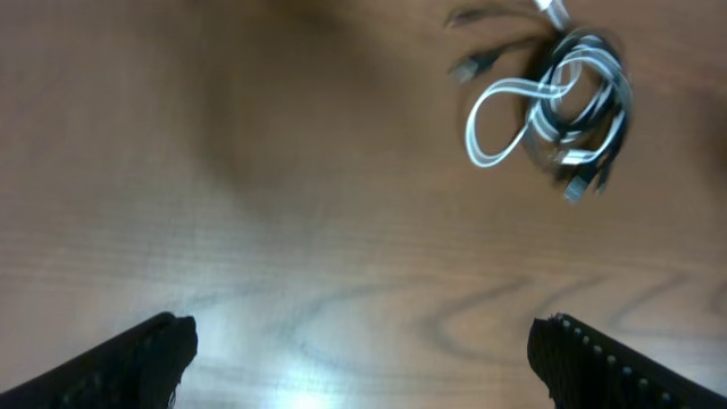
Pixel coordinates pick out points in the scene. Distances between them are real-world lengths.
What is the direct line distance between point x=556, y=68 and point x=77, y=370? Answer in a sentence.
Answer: The distance is about 34.0 centimetres.
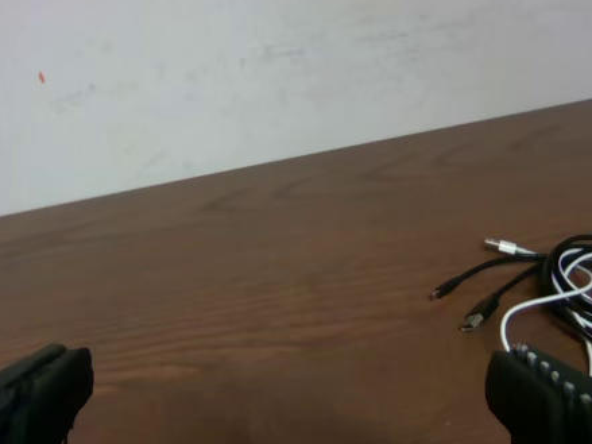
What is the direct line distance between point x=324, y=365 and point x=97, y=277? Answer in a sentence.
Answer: The distance is about 26.0 centimetres.
